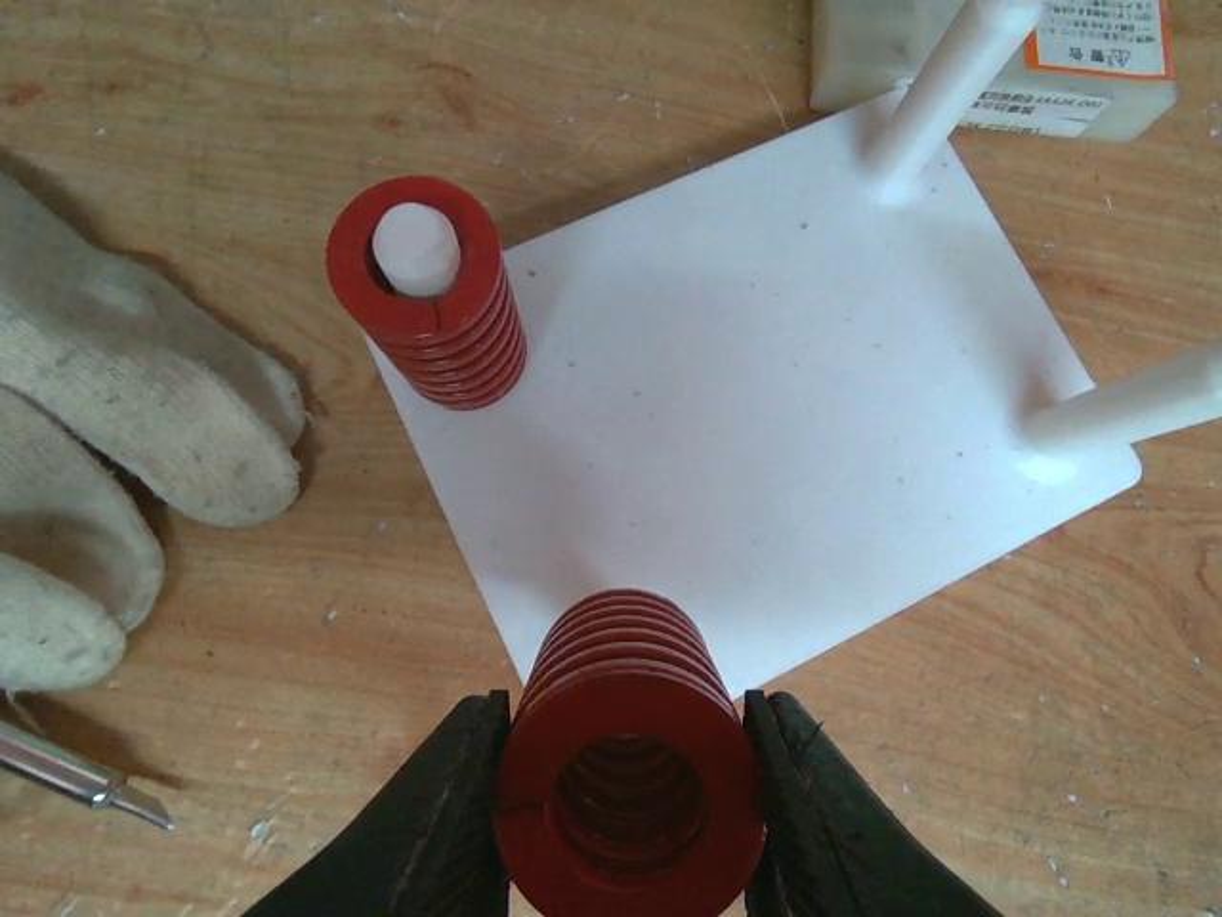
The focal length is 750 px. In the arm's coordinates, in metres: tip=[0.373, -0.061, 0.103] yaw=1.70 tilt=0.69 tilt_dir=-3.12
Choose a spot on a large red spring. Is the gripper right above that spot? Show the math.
Large red spring: at (455, 344)
Spot straight below the gripper: (629, 729)
Error right in the image ≈ -0.030 m
Error up in the image ≈ 0.064 m
Image right, in the arm's axes = (cos(yaw), sin(yaw)) = (cos(1.70), sin(1.70)) = (-0.129, 0.992)
Image up, in the arm's axes = (-sin(yaw), cos(yaw)) = (-0.992, -0.129)
Move = error right × image right + error up × image up = -0.030 × (-0.129, 0.992) + 0.064 × (-0.992, -0.129) = (-0.060, -0.038) m
Goal = tip + move = (0.373, -0.061) + (-0.060, -0.038) = (0.313, -0.099) m
Length of the move = √((-0.060)² + (-0.038)²) = 0.071 m
Lined up (within 0.02 m)? 0.071 ≥ 0.02, so no
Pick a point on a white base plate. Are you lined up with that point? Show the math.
White base plate: at (787, 371)
Spot straight below the gripper: (629, 729)
Error right in the image ≈ 0.044 m
Error up in the image ≈ 0.075 m
Image right, in the arm's axes = (cos(yaw), sin(yaw)) = (cos(1.70), sin(1.70)) = (-0.129, 0.992)
Image up, in the arm's axes = (-sin(yaw), cos(yaw)) = (-0.992, -0.129)
Move = error right × image right + error up × image up = 0.044 × (-0.129, 0.992) + 0.075 × (-0.992, -0.129) = (-0.080, 0.034) m
Goal = tip + move = (0.373, -0.061) + (-0.080, 0.034) = (0.293, -0.027) m
Length of the move = √((-0.080)² + 0.034²) = 0.087 m
Lined up (within 0.02 m)? 0.087 ≥ 0.02, so no
